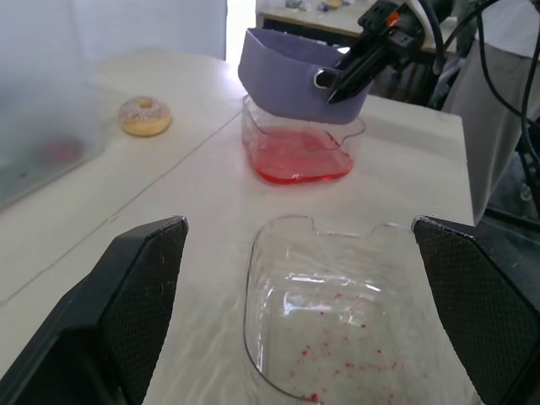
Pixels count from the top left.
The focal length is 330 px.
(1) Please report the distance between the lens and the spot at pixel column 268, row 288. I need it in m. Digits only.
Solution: 0.307
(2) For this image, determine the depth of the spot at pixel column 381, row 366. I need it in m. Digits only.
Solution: 0.263
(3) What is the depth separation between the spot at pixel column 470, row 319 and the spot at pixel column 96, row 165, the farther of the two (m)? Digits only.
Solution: 0.358
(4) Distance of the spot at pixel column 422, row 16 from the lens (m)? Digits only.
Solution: 0.303
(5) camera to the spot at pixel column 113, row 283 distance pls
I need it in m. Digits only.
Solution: 0.061
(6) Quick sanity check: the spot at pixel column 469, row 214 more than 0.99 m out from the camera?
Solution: nope
